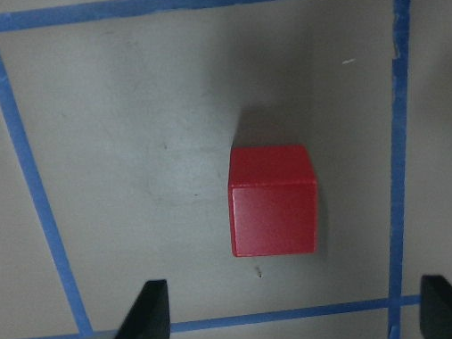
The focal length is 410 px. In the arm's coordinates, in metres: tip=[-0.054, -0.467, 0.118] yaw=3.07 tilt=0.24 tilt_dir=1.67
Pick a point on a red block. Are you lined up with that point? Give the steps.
Red block: pixel (272, 201)
Spot straight below the gripper: (277, 204)
Gap right in the image ≈ -0.003 m
Gap up in the image ≈ 0.002 m
Image right, in the arm's axes = (cos(yaw), sin(yaw)) = (cos(3.07), sin(3.07)) = (-0.997, 0.072)
Image up, in the arm's axes = (-sin(yaw), cos(yaw)) = (-0.072, -0.997)
Move = gap right × image right + gap up × image up = -0.003 × (-0.997, 0.072) + 0.002 × (-0.072, -0.997) = (0.003, -0.002) m
Target = tip + move = (-0.054, -0.467) + (0.003, -0.002) = (-0.051, -0.469) m
Distance to move = √(0.003² + (-0.002)²) = 0.004 m
Lined up (within 0.02 m)? 0.004 < 0.02, so yes
